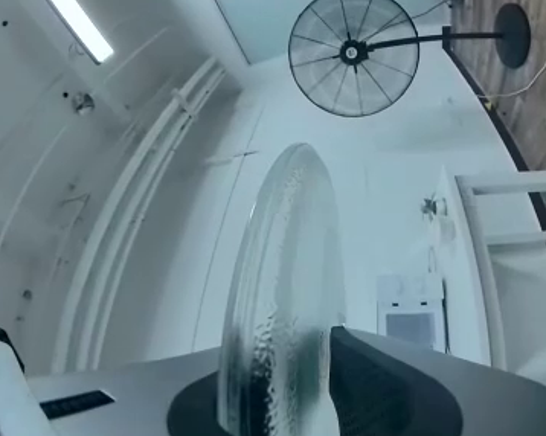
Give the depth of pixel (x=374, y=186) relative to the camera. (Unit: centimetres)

124.6

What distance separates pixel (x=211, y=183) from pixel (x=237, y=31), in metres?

1.607

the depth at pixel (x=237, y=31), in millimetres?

2022

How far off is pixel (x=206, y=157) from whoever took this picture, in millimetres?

2224

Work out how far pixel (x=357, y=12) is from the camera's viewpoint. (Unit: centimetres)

91.6

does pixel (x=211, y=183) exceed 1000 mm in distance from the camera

Yes

